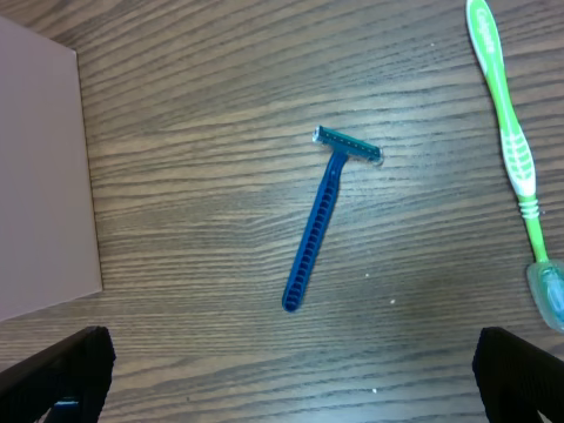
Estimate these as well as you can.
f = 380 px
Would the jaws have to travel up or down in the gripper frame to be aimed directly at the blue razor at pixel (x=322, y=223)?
Down.

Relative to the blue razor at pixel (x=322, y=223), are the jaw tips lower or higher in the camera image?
Lower.

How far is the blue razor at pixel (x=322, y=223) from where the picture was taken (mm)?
Roughly 239 mm.

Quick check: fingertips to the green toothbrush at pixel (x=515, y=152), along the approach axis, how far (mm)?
Roughly 126 mm.

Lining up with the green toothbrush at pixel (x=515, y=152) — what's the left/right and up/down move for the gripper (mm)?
Right: 121 mm and up: 15 mm.

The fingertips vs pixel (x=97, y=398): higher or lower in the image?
Higher.

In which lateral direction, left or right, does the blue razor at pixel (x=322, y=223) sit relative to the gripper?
Right.

